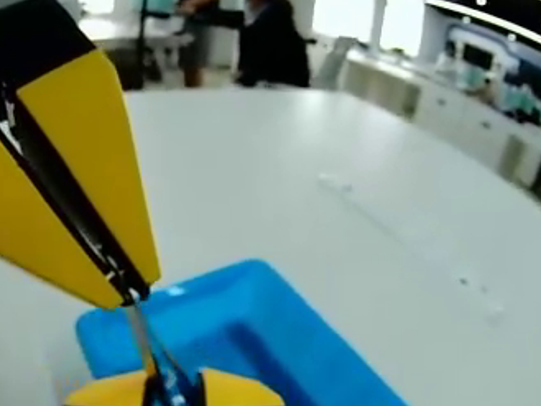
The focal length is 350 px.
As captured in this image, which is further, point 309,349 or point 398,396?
point 309,349

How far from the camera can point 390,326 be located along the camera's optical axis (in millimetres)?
271

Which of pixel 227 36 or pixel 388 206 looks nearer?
pixel 388 206

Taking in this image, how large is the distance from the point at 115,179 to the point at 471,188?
0.71m

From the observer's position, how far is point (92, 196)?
0.06m

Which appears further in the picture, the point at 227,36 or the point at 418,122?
the point at 227,36

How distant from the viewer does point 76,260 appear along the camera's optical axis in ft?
0.18

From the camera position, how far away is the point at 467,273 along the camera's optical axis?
1.196 feet

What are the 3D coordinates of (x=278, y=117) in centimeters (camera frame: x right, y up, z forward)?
(2.1, 17.1, 69.2)

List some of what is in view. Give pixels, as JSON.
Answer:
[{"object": "tweezers", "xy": [152, 349]}]

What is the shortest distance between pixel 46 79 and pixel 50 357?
0.19 meters

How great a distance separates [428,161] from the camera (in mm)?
681

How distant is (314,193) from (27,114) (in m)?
0.40

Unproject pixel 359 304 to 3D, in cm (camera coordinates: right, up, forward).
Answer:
(8.0, -8.5, 28.5)

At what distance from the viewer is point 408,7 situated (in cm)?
491.0

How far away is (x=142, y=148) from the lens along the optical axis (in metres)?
0.45

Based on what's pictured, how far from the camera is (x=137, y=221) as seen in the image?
6.2 cm

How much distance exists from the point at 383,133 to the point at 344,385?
2.229 ft
